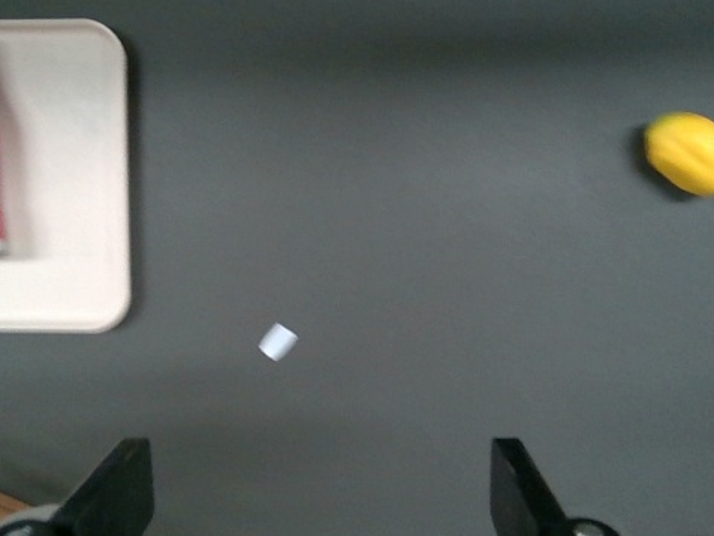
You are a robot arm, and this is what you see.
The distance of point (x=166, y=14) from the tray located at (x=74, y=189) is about 17.3 cm.
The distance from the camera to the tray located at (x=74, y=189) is 49.7 cm.
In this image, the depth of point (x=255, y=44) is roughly 49.1 cm.
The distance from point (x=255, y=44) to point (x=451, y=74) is 17.1 cm.
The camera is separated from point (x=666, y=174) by 47.4 cm.
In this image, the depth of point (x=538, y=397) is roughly 50.9 cm.
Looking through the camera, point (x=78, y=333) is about 50.6 cm away.
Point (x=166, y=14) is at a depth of 49.0 cm.
